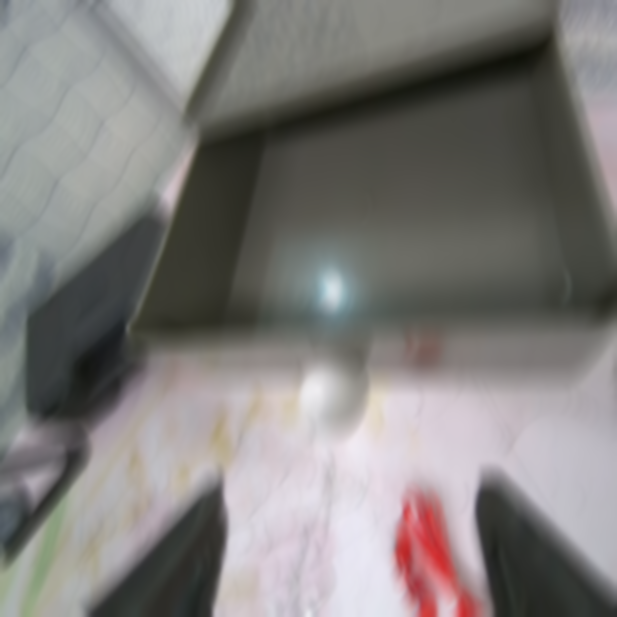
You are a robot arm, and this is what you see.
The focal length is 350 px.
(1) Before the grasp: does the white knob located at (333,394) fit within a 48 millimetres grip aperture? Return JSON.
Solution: {"estimate": true}
